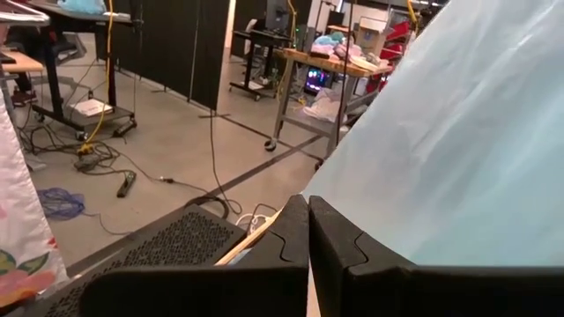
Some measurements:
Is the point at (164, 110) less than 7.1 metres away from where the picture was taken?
Yes
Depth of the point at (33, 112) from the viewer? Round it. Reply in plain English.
The camera is 2.5 metres from the point at (33, 112).
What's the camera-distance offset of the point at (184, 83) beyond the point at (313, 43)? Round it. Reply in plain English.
It's 1.2 metres deeper.
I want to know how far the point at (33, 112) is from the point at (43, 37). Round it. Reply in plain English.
Roughly 0.8 metres in a straight line.
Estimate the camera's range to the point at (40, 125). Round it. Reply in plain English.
The camera is 2.4 metres from the point at (40, 125).
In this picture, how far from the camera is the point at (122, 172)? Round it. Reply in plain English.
2.2 metres.
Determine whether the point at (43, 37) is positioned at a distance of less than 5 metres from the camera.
Yes
